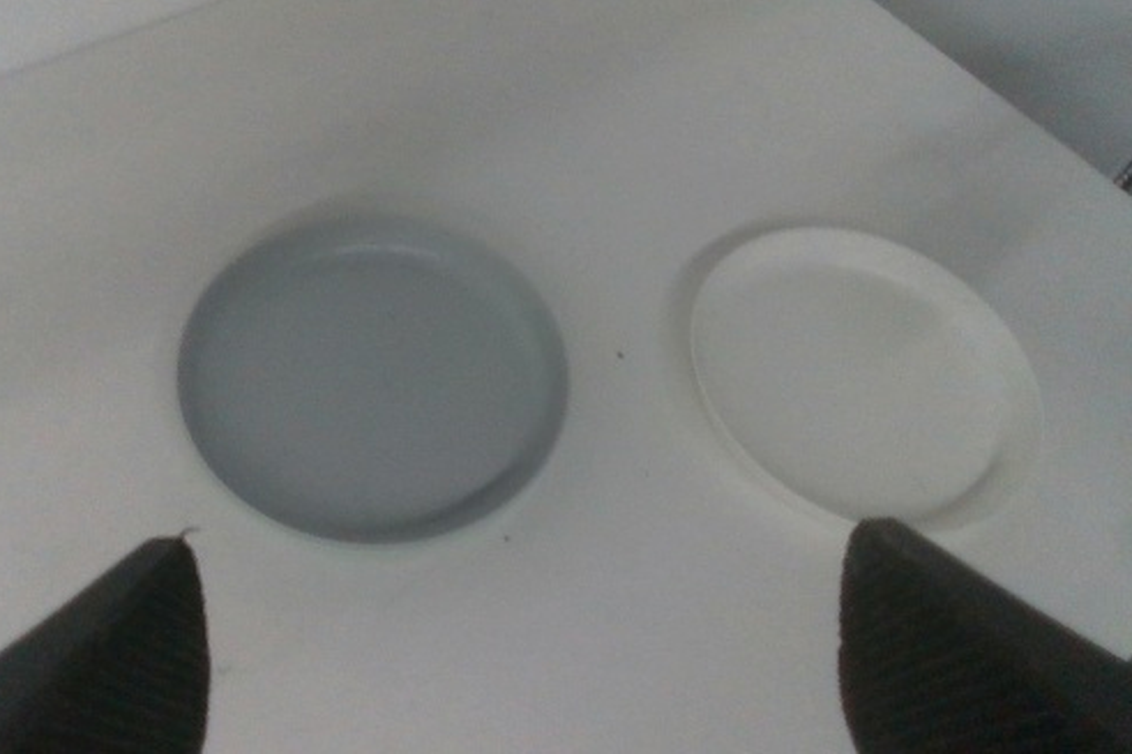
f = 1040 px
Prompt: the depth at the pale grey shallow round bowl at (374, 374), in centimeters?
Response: 53.3 cm

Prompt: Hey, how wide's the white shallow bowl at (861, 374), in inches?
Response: 7.1 in

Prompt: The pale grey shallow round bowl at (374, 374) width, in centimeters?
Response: 19.2 cm

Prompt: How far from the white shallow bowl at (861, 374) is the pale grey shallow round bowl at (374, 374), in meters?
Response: 0.265 m

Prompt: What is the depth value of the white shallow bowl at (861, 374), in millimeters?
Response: 574 mm

